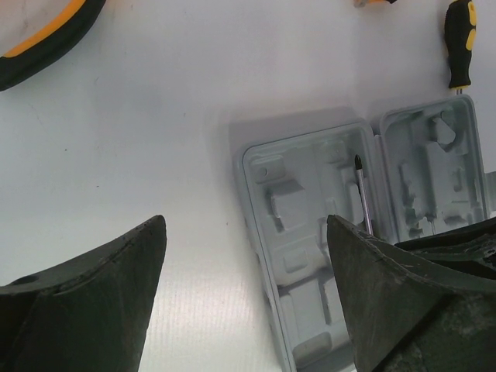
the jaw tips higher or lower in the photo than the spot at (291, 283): higher
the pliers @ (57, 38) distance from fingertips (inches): 5.9
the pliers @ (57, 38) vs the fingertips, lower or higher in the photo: higher
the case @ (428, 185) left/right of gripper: right
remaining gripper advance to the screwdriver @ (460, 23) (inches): 8.6
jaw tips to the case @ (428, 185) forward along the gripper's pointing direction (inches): 3.9
